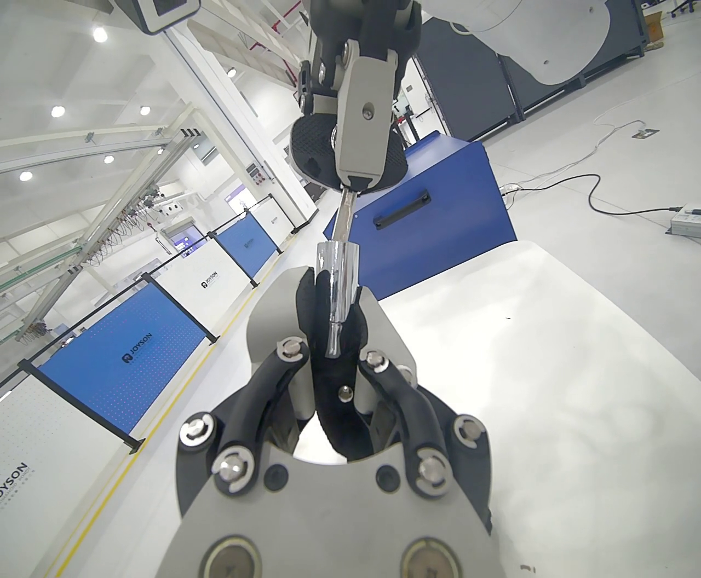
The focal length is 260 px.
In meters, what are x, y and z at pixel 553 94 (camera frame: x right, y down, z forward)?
(2.838, -2.601, 3.140)

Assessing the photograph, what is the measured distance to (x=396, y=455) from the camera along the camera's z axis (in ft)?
0.208

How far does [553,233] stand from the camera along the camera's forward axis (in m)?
1.428

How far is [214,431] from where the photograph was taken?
0.220 feet

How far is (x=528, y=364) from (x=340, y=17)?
401 mm

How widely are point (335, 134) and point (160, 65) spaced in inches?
235.19

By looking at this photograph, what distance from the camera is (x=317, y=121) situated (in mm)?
124

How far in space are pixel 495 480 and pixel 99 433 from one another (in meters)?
3.237

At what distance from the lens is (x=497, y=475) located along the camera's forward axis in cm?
26.1

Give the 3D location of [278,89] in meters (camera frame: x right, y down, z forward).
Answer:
(-1.365, -4.863, 6.039)

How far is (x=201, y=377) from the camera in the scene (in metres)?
2.819

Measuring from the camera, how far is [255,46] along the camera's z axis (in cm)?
535.8

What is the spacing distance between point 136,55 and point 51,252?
3.716 metres

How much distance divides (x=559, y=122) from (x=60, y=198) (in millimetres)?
7666

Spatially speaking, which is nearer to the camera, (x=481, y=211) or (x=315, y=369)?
(x=315, y=369)

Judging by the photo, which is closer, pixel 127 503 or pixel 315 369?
pixel 315 369

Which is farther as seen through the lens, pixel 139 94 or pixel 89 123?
pixel 139 94

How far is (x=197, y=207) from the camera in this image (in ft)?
17.857

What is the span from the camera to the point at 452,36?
2.944 m

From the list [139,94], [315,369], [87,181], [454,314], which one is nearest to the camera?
[315,369]

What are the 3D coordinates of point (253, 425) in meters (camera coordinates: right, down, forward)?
(-0.021, 0.034, 0.066)

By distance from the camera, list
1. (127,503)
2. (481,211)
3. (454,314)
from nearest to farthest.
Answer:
1. (454,314)
2. (481,211)
3. (127,503)

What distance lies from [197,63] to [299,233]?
3592 millimetres
